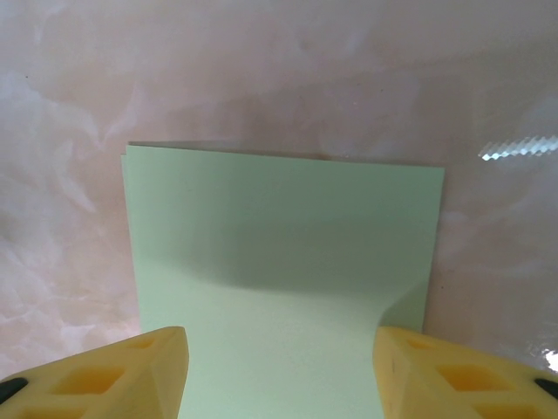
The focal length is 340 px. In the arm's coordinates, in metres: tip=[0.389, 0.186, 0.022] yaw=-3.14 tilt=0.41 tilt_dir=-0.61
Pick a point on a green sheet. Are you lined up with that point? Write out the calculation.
Green sheet: at (280, 257)
Going straight down, the gripper lands at: (294, 321)
Offset right in the image ≈ -0.004 m
Offset up in the image ≈ 0.020 m
Image right, in the arm's axes = (cos(yaw), sin(yaw)) = (cos(-3.14), sin(-3.14)) = (-1.000, -0.002)
Image up, in the arm's axes = (-sin(yaw), cos(yaw)) = (0.002, -1.000)
Move = offset right · image right + offset up · image up = -0.004 · (-1.000, -0.002) + 0.020 · (0.002, -1.000) = (0.004, -0.020) m
Target = tip + move = (0.389, 0.186) + (0.004, -0.020) = (0.393, 0.166) m
Length of the move = √(0.004² + (-0.020)²) = 0.02040 m
Lined up (within 0.02 m)? 0.02040 ≥ 0.02, so no
